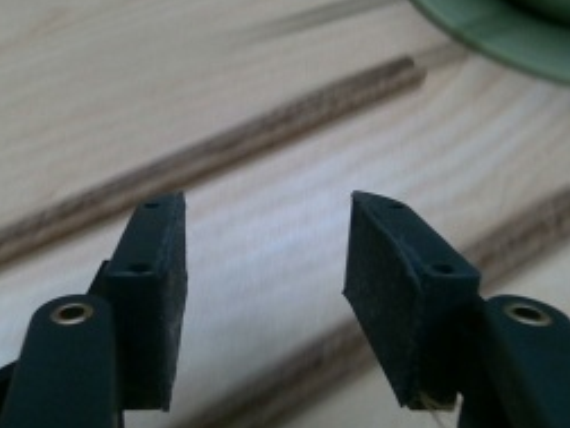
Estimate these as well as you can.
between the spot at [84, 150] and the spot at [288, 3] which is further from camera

the spot at [288, 3]

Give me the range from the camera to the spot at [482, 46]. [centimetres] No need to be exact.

22 cm

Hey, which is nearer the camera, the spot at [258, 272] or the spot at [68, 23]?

the spot at [258, 272]

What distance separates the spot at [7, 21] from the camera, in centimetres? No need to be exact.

19 cm

